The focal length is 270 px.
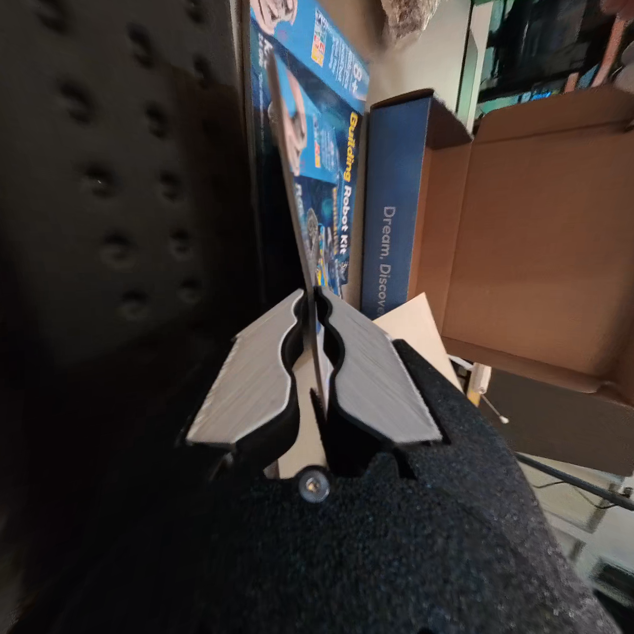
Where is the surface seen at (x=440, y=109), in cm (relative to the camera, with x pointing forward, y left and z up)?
(24.6, -11.5, 19.2)

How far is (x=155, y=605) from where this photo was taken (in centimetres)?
3.8

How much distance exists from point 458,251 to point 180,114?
435mm

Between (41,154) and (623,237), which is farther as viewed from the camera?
(623,237)

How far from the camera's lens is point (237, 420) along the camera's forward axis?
2.68 inches

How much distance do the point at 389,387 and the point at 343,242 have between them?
193mm

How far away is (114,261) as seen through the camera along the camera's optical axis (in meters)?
0.097

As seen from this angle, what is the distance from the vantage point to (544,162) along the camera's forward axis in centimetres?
33.6

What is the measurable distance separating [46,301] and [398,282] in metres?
0.262

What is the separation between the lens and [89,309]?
9.3cm

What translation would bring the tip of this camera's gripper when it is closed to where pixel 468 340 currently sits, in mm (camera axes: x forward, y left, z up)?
(320, -269, -56)

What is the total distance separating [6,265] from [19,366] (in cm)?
3.2

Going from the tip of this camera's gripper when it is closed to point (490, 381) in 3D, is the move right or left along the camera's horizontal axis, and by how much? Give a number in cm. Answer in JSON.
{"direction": "right", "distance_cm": 35.2}

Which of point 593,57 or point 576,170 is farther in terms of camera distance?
point 593,57

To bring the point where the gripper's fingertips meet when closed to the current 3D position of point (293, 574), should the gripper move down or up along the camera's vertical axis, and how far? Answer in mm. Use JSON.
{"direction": "down", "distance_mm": 55}

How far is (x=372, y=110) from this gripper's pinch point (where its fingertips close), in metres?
0.203

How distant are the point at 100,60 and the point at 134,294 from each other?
0.075 meters

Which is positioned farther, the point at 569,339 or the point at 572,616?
the point at 569,339

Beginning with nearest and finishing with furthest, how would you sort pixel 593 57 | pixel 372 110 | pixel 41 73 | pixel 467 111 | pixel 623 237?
pixel 41 73
pixel 372 110
pixel 623 237
pixel 467 111
pixel 593 57

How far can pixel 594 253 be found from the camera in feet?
1.113

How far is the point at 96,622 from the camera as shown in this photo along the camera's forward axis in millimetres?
37

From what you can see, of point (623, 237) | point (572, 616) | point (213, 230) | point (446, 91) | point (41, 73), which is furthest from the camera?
point (446, 91)

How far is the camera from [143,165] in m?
0.098

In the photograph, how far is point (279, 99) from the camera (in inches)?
4.76

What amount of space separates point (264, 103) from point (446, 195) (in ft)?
1.182

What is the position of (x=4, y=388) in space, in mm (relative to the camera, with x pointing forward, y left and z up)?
(83, 98, -22)

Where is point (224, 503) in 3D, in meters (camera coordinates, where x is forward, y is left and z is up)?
(0.049, 0.017, -0.034)
